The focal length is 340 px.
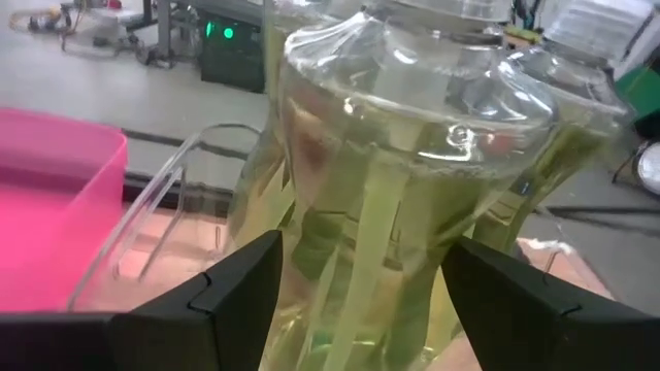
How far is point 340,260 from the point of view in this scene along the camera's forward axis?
0.338 ft

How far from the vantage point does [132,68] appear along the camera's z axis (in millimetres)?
2467

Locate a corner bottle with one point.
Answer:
(406, 176)

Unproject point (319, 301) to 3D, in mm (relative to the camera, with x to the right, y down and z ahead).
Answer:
(-4, 37, 108)

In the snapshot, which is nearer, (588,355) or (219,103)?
(588,355)

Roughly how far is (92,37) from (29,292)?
330.3cm

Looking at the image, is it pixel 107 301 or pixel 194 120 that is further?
pixel 194 120

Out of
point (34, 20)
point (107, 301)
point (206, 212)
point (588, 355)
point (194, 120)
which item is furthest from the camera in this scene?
point (34, 20)

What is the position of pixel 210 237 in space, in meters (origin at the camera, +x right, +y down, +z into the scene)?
(-0.096, 0.042, 0.269)

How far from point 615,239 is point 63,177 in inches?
110.80

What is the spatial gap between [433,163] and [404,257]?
30 millimetres

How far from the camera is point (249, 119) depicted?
2.28 metres

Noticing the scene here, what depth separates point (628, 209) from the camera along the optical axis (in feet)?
8.28

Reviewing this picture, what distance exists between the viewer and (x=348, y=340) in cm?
10.8

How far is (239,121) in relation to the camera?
223.3cm

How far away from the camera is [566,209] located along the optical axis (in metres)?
2.30

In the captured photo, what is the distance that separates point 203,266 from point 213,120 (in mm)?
2092

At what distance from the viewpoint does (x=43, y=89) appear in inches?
78.23
